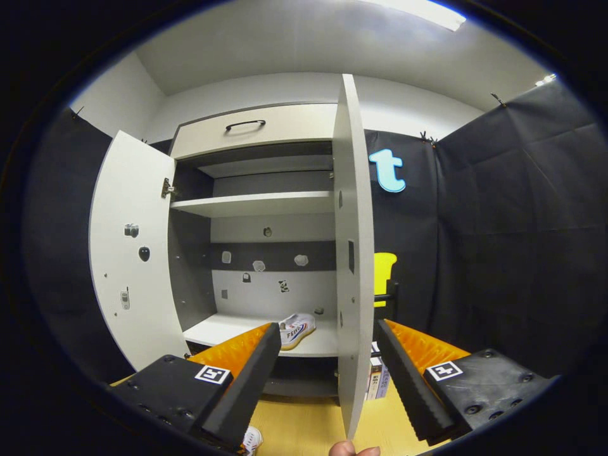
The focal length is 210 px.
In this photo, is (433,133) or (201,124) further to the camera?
(433,133)

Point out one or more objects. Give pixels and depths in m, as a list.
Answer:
- shelf [223,329]: 0.559 m

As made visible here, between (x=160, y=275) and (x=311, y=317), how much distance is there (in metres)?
0.494

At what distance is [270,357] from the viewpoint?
0.352 feet

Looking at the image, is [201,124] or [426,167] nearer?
[201,124]

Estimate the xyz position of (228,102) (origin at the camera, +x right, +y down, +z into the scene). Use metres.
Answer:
(-0.585, -1.039, 1.149)

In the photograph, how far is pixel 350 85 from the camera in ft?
0.701

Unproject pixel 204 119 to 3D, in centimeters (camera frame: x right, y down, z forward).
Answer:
(-31.8, -37.9, 49.2)

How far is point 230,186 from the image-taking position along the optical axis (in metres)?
0.769

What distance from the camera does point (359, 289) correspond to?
18.2 cm

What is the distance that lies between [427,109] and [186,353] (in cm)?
212.5

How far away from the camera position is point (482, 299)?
22.09 inches

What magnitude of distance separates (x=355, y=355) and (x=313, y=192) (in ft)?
1.272

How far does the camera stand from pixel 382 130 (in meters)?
1.095

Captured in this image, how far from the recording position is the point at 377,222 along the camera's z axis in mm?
986

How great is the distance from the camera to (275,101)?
1.135 m

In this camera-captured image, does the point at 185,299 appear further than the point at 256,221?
No

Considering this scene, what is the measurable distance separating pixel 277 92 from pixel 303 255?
1.312m
